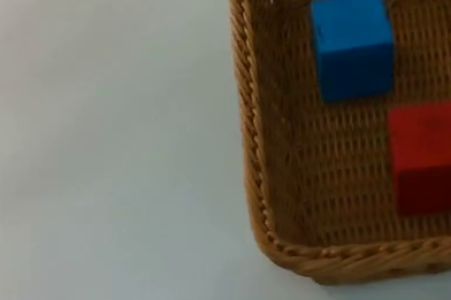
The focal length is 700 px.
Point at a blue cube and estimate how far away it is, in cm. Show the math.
Pixel: (353, 32)
Edges: (314, 51), (392, 40)
Size in the image = √((392 - 314)² + (51 - 40)²) = 79 px
Actual size ≈ 5.1 cm
Depth = focal length × actual size / size in the image = 700 × 5.1 / 79 = 45.2 cm
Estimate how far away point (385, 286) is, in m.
0.436
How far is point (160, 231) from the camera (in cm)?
47.5
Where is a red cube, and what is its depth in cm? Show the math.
Pixel: (437, 159)
Edges: (431, 104), (443, 210)
Size in the image = √((443 - 431)² + (210 - 104)²) = 107 px
Actual size ≈ 6.6 cm
Depth = focal length × actual size / size in the image = 700 × 6.6 / 107 = 43.2 cm
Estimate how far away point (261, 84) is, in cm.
46.5
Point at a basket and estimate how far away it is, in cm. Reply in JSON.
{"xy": [325, 220], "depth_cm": 45.5}
